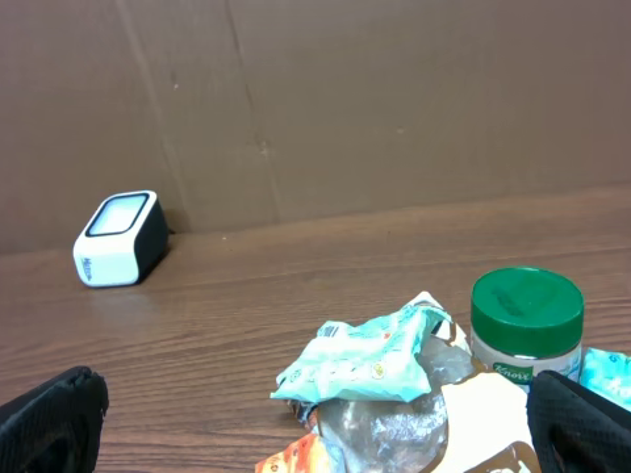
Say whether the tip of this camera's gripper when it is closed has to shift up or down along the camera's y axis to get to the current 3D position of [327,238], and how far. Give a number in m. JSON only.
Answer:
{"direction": "up", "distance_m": 0.032}

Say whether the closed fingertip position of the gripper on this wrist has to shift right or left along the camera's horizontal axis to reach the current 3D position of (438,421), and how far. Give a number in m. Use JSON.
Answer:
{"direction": "right", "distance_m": 0.068}

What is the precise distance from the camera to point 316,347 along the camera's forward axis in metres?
0.32

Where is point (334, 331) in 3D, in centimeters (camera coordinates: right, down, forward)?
(1.5, 7.4, 33.0)

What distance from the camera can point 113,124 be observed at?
627 mm

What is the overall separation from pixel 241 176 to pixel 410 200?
25.0 cm

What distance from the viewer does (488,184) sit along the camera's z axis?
1.916 ft

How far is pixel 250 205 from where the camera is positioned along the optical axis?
652 millimetres

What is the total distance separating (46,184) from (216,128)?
315 mm

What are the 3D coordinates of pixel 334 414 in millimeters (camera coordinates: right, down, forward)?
(12, 115, 276)

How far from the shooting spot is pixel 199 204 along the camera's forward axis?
26.21 inches

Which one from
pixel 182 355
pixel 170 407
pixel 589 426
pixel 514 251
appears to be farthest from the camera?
pixel 514 251

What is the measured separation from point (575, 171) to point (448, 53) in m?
0.23

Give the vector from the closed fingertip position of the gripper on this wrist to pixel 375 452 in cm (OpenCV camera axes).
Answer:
(3.3, 9.1, 15.1)

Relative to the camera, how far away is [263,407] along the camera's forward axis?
0.33 metres

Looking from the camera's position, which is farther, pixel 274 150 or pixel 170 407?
pixel 274 150

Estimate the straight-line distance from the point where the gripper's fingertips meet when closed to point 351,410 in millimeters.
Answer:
191

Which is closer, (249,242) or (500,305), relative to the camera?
(500,305)

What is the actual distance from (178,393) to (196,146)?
0.37 m

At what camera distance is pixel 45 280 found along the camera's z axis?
624mm

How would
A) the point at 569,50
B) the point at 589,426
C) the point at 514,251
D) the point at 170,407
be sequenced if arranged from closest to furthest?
the point at 589,426
the point at 170,407
the point at 514,251
the point at 569,50

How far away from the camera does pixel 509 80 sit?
52.1 cm

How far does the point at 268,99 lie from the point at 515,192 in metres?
0.36

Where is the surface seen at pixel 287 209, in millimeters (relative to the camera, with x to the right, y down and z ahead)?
(-42, -41, 646)

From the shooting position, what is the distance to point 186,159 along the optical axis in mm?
634

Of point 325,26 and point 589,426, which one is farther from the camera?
point 325,26

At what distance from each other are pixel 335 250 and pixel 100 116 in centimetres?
39.9
